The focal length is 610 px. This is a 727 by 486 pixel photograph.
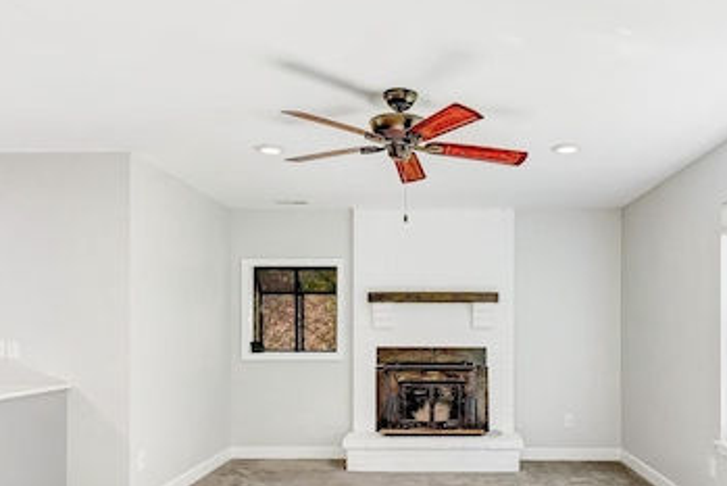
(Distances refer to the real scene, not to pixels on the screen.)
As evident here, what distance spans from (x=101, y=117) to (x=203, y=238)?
2.01 meters

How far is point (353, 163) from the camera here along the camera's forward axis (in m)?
4.39

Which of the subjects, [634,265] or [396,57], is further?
[634,265]

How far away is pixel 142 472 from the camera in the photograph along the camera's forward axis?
4.26 m

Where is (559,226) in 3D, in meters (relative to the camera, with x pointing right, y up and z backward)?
(1.94, 0.15, -5.88)

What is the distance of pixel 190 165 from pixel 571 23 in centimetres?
308

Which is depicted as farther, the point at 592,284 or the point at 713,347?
the point at 592,284

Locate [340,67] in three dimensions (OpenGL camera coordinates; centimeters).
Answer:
(-8, 75, -280)

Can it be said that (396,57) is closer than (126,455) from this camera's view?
Yes

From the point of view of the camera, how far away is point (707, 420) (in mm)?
3702

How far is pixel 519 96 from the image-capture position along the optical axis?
306 centimetres

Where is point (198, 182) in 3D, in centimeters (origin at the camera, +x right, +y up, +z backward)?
(-129, 45, -515)

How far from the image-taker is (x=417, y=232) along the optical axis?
5.98 m

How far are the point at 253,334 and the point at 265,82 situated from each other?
140 inches

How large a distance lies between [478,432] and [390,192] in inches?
91.3

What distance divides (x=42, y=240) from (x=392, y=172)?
240 cm

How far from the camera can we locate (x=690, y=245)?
4.11 m

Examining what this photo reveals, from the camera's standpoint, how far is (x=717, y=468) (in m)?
3.49

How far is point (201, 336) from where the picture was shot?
17.7ft

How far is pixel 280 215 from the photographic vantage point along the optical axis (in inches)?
245

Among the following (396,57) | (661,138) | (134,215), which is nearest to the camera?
(396,57)

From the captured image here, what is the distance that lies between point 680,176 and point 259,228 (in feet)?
12.6

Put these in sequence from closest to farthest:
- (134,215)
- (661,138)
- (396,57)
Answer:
(396,57) → (661,138) → (134,215)
